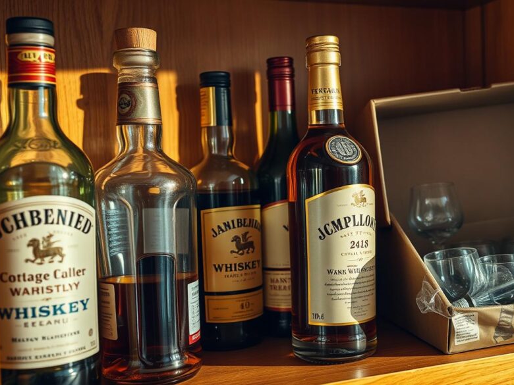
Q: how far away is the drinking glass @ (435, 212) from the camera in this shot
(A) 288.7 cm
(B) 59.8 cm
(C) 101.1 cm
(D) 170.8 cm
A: C
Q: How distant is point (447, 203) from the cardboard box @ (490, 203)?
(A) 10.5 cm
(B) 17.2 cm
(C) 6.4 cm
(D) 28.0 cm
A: A
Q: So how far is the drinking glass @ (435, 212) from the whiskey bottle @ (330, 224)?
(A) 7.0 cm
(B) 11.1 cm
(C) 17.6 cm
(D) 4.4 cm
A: C
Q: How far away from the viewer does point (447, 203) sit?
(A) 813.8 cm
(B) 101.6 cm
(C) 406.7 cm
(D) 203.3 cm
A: B
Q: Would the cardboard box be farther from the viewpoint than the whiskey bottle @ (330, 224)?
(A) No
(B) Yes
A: B
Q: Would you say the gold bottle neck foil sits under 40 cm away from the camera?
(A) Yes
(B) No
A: B
